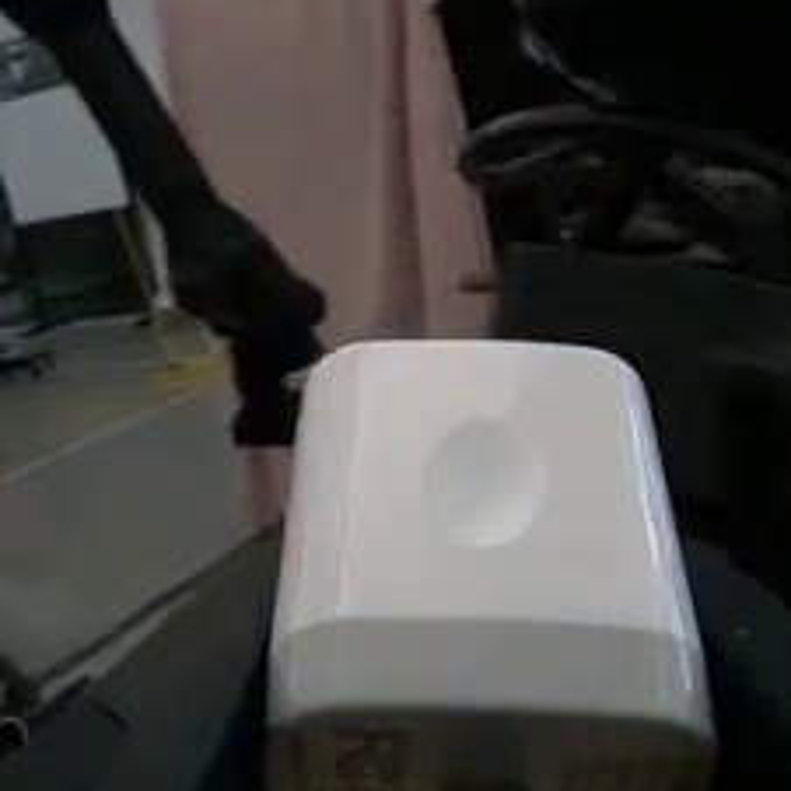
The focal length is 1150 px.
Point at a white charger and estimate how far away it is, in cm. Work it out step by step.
Location: (488, 680)
Edge pixels: (271, 684), (705, 684)
Apparent size = 705 − 271 = 434 px
Real size ≈ 3.1 cm
Distance from the camera = focal length × real size ÷ apparent size = 1150 × 3.1 ÷ 434 = 8.2 cm
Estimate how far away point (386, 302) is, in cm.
263.2
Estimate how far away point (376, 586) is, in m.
0.084
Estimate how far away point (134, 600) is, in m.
2.780
